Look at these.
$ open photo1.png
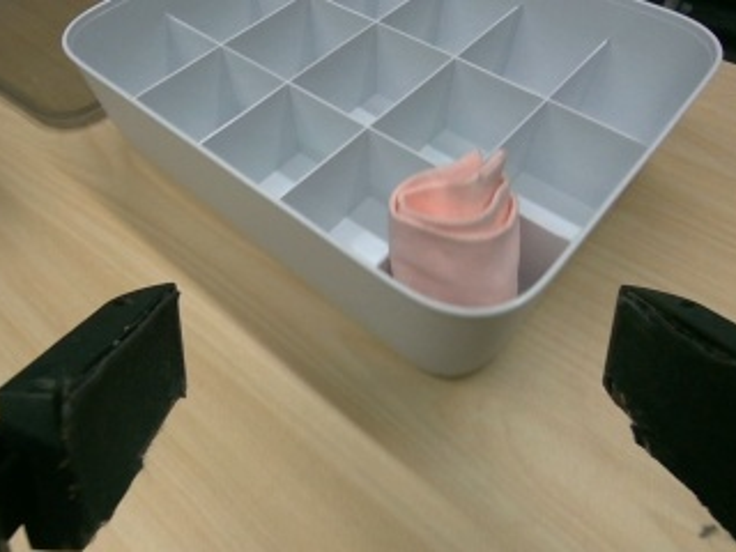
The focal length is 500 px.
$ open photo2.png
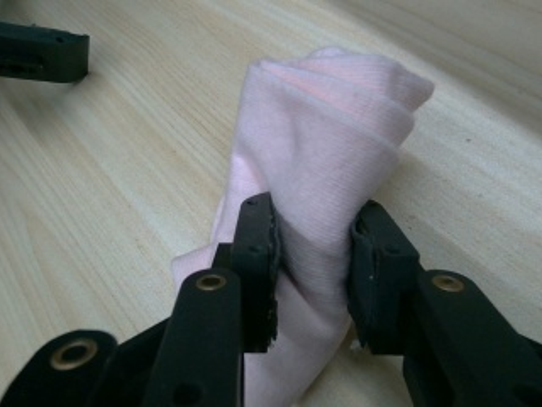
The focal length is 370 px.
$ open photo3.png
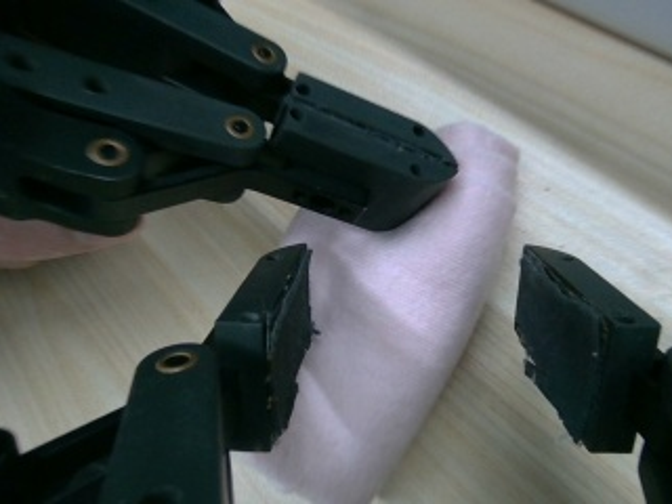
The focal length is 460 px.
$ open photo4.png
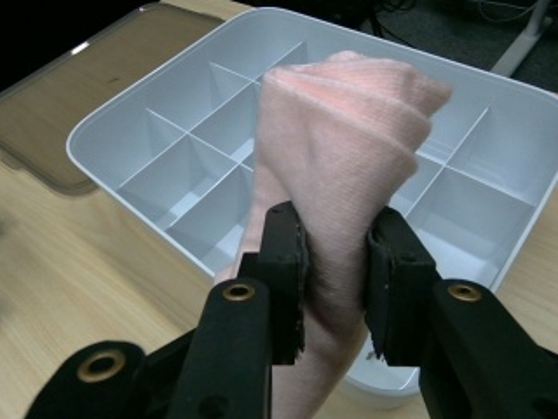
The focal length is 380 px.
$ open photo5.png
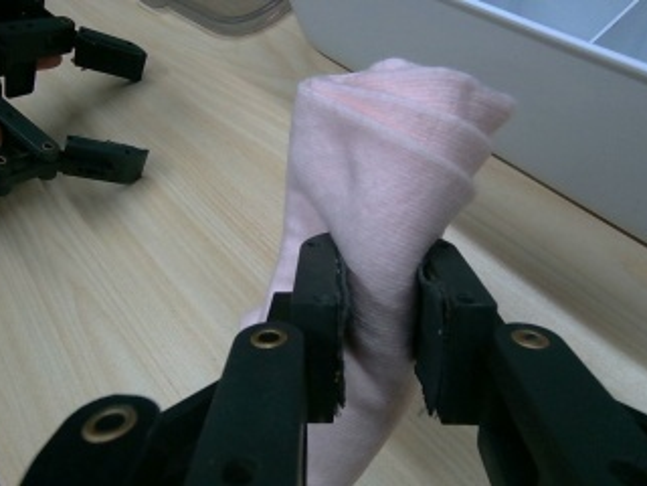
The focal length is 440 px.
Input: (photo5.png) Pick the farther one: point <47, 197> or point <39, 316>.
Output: Point <47, 197>
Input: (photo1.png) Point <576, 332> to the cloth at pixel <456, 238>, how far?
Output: 107 mm
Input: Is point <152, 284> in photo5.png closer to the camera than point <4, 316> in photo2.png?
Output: No
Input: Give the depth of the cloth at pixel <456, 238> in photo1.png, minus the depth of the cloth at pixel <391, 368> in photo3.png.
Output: 94 mm
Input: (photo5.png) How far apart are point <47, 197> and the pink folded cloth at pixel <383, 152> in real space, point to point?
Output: 259 mm
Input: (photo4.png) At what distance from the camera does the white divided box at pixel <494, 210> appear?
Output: 253 mm
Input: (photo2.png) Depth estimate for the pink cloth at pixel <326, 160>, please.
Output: 82 mm
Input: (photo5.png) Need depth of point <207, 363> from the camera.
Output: 192 mm
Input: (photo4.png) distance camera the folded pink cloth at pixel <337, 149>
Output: 82 mm
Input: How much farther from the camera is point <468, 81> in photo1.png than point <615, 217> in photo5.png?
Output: 137 mm
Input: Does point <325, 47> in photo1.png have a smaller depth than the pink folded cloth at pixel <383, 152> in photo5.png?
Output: No
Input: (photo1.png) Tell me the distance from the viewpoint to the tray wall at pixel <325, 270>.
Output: 229 mm
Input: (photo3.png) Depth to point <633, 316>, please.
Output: 62 mm
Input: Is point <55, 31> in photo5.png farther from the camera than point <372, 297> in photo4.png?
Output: Yes
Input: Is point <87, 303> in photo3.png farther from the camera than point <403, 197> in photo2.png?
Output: Yes
